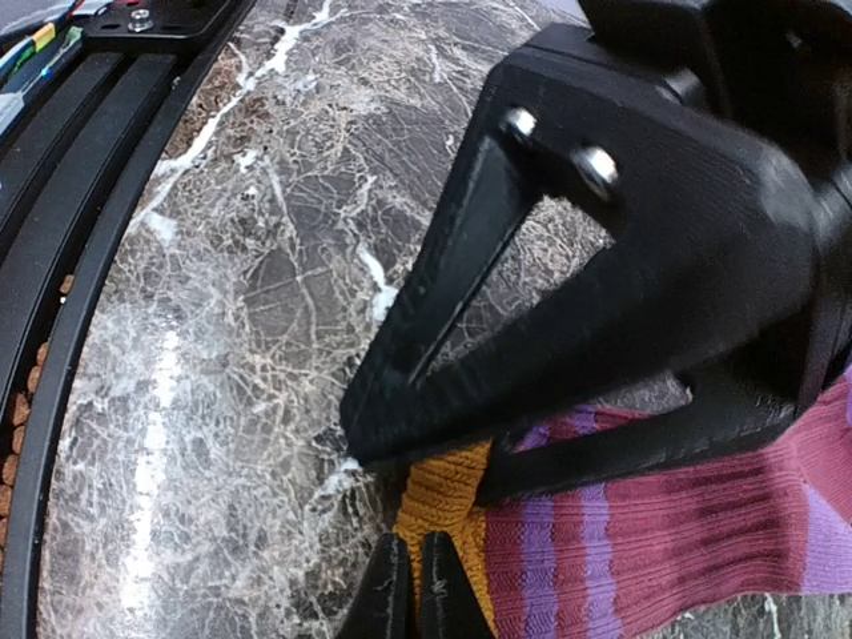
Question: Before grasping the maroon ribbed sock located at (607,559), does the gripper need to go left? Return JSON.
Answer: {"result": false}

